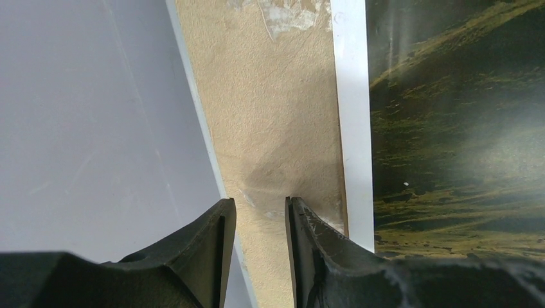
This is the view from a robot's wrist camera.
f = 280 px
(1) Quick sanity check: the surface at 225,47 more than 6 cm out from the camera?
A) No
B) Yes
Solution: B) Yes
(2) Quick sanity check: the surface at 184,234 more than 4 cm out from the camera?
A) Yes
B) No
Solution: A) Yes
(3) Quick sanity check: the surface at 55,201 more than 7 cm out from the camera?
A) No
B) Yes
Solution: B) Yes
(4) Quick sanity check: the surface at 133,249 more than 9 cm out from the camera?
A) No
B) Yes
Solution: B) Yes
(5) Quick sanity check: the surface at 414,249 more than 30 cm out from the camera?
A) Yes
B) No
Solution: B) No
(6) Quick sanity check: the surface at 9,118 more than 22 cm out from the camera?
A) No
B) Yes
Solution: A) No
